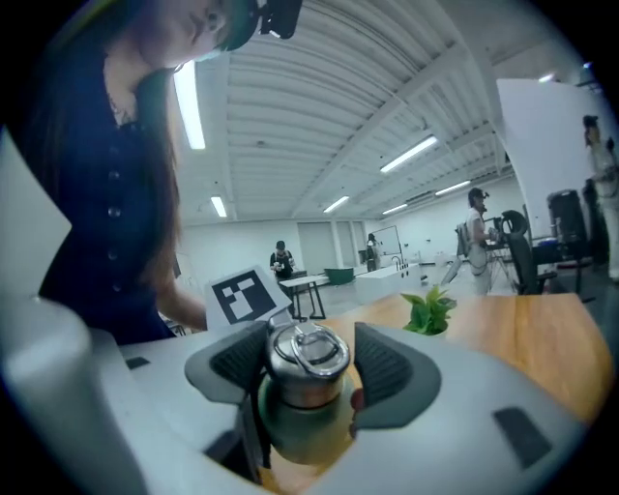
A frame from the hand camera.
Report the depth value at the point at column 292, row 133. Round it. about 1.9 meters
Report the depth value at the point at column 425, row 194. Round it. about 4.4 meters
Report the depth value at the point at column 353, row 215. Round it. about 5.6 meters
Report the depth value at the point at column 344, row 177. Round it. about 3.4 meters
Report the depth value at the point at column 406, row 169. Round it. about 3.1 meters
